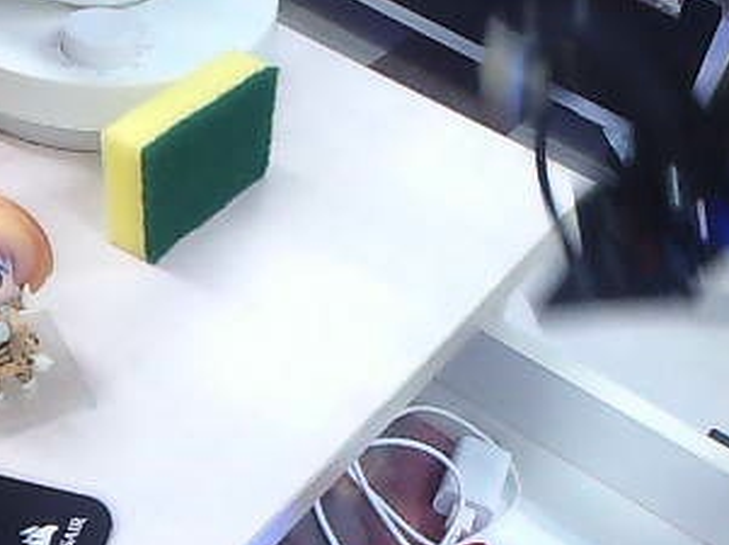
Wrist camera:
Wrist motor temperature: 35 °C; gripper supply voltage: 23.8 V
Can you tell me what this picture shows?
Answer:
It shows a white tabletop with a yellow and green sponge standing on it, part of a round white object behind it, a black item with white lettering in a corner, a blurry dark object on the right, and a white cable and plug below the table edge.
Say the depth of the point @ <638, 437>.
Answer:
The photo places the point @ <638, 437> at a depth of 25.3 in.
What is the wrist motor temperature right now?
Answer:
The wrist motor temperature is 35 °C.
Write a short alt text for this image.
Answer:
A yellow and green sponge stands on a white table, with a coiled white cable and charger below the table's edge.
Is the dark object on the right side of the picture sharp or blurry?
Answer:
Blurry
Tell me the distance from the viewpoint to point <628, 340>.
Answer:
Measured from the camera, point <628, 340> is 63.7 in away.
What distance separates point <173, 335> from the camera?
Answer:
The range from the camera to point <173, 335> is 20.4 in.
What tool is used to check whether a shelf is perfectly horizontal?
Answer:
A spirit level
